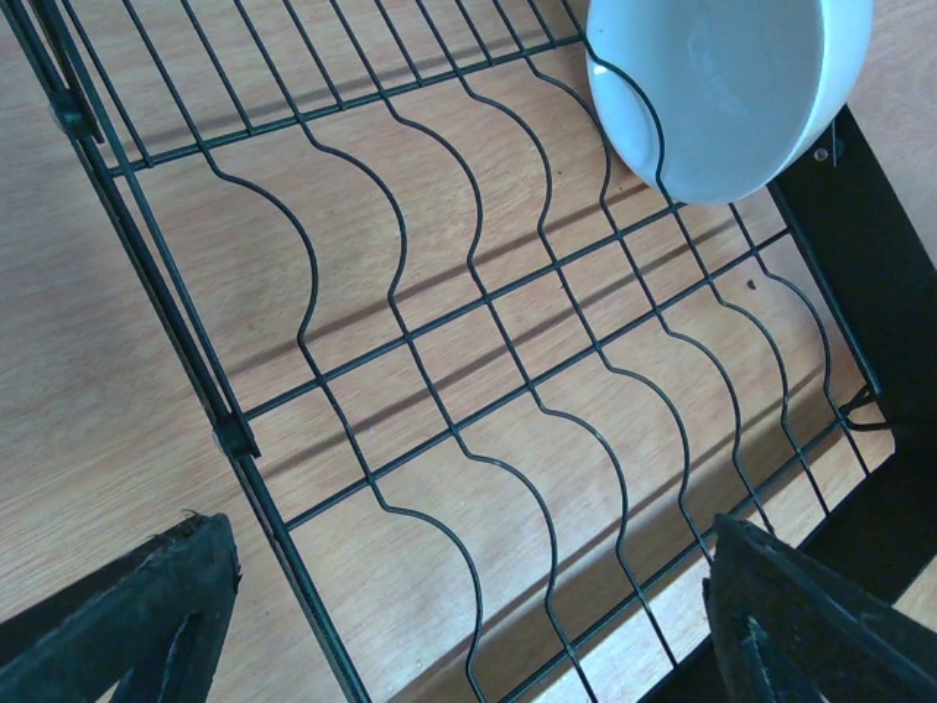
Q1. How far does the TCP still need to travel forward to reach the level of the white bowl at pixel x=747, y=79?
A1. 0.201 m

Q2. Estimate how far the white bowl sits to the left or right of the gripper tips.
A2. right 0.118 m

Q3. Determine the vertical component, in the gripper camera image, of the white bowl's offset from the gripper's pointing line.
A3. up 0.069 m

